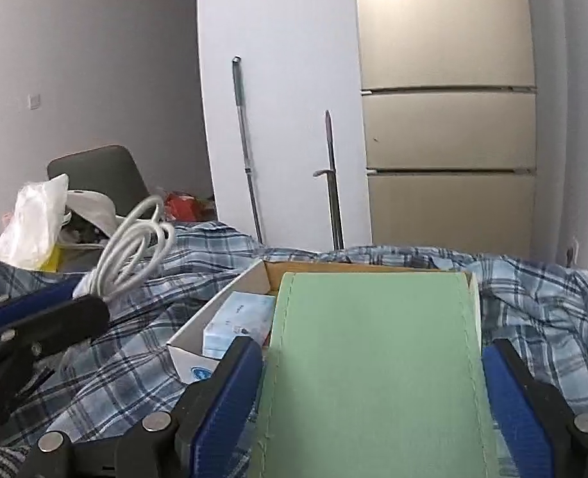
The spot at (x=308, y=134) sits 174.5 centimeters from the camera.
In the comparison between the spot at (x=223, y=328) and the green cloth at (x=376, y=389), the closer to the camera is the green cloth at (x=376, y=389).
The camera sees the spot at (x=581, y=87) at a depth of 108.6 centimeters.
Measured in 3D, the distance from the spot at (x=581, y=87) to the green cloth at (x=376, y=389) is 153.1 centimeters.
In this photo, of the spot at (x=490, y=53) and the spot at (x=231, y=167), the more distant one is the spot at (x=231, y=167).
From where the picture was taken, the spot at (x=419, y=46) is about 99.8 centimeters away.
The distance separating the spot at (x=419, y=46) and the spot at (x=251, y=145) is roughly 104.5 centimeters.
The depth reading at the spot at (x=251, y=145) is 187.6 centimeters.
